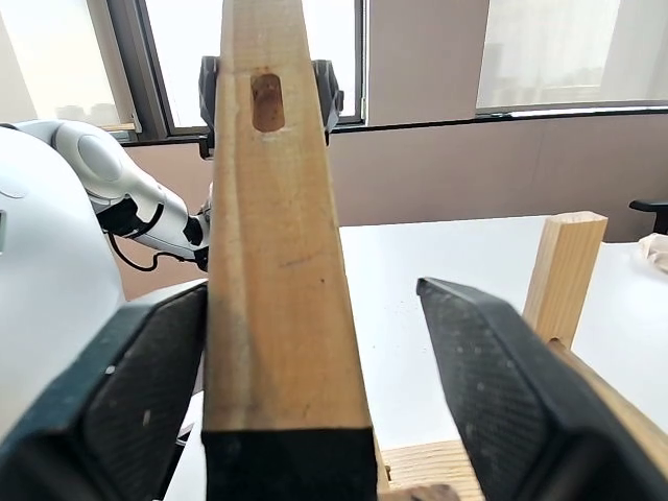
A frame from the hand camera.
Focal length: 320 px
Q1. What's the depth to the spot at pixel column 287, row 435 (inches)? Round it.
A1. The estimated depth of the spot at pixel column 287, row 435 from the camera is 3in.

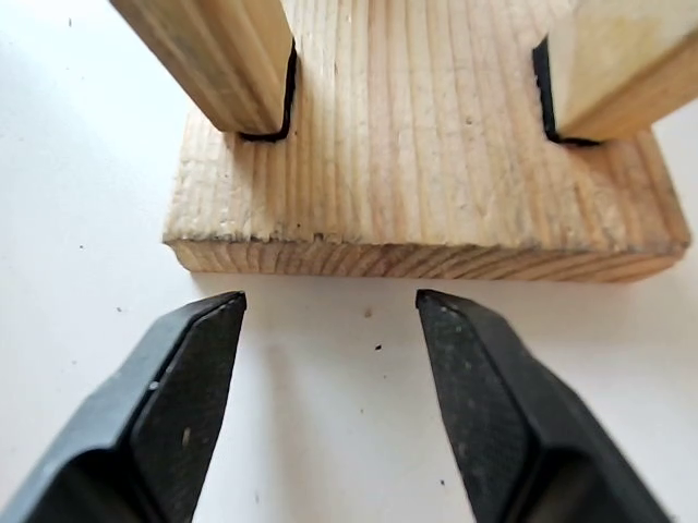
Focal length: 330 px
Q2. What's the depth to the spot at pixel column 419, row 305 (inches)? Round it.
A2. The estimated depth of the spot at pixel column 419, row 305 from the camera is 4in.

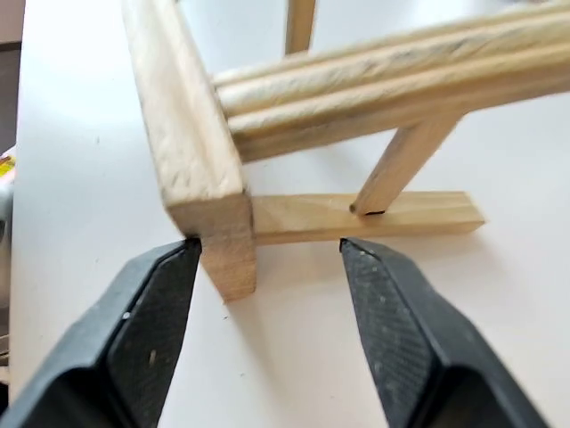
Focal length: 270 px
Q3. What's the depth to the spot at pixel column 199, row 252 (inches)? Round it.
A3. The estimated depth of the spot at pixel column 199, row 252 from the camera is 4in.

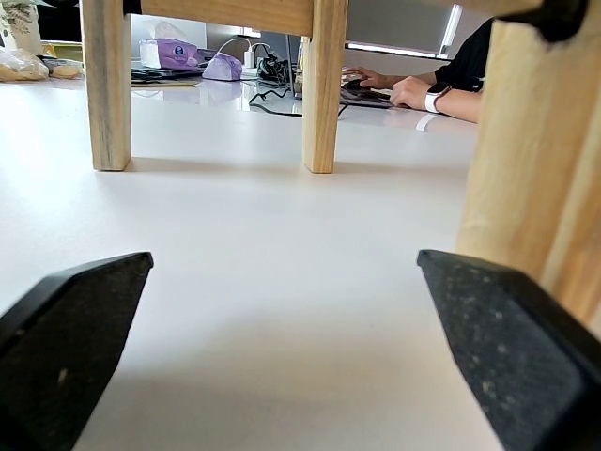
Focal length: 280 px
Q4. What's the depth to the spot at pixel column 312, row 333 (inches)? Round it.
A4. The estimated depth of the spot at pixel column 312, row 333 from the camera is 4in.

